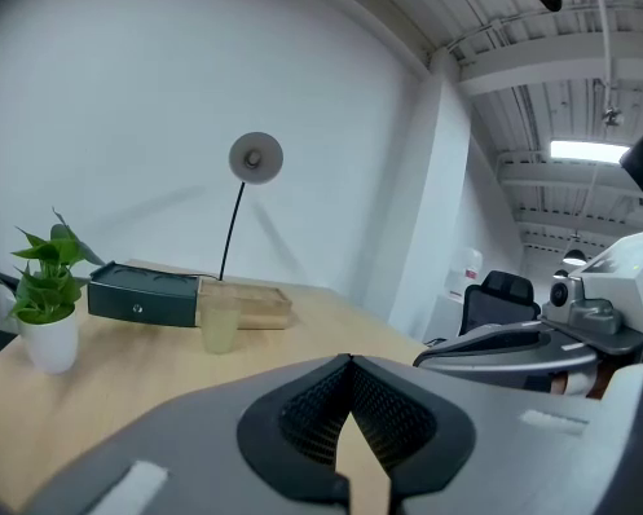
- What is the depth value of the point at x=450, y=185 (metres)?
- About 1.189 metres from the camera.
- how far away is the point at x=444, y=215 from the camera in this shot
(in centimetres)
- That's 119.8 centimetres.
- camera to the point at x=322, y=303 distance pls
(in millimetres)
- 806 millimetres from the camera.
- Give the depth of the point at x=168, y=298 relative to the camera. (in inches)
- Roughly 13.8 inches from the viewpoint.
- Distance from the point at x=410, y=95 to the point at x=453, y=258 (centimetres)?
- I'd say 142.0 centimetres.
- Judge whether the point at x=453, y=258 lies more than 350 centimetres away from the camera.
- no
